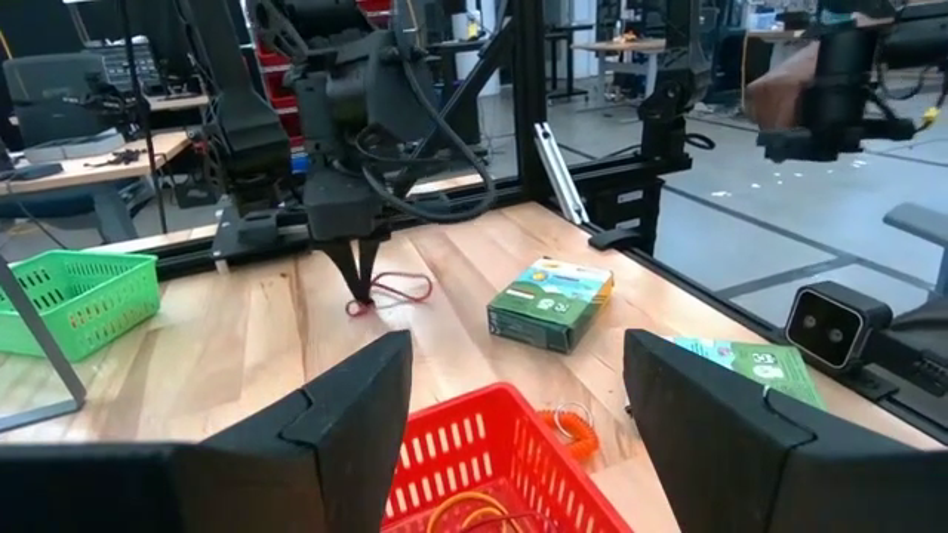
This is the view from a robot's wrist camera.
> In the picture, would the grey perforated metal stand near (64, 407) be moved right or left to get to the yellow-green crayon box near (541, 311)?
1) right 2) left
1
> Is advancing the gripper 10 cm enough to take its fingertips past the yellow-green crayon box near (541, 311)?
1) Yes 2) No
2
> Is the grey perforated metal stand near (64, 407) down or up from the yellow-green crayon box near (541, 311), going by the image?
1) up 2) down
2
